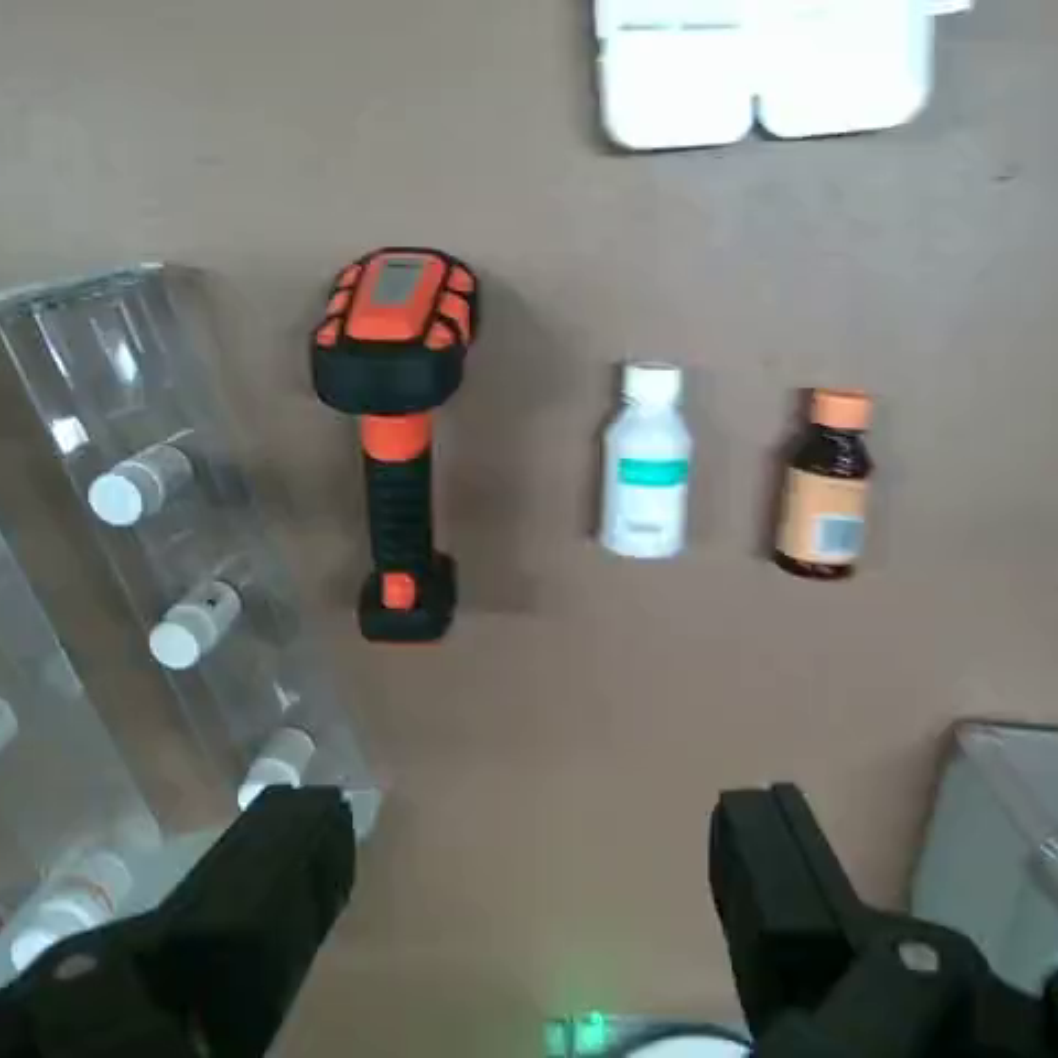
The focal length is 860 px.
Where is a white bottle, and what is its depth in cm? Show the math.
Position in the image: (642, 459)
Endpoints: (643, 558), (649, 365)
Size in the image = √((649 - 643)² + (558 - 365)²) = 193 px
Physical size ≈ 10.1 cm
Distance = focal length · physical size / size in the image = 860 · 10.1 / 193 = 45.0 cm
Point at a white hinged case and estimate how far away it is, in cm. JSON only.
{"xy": [765, 65], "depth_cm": 40.0}
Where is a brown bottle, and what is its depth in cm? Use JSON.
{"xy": [823, 481], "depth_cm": 44.8}
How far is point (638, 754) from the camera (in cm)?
55.4
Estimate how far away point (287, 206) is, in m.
0.435
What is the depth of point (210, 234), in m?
0.439
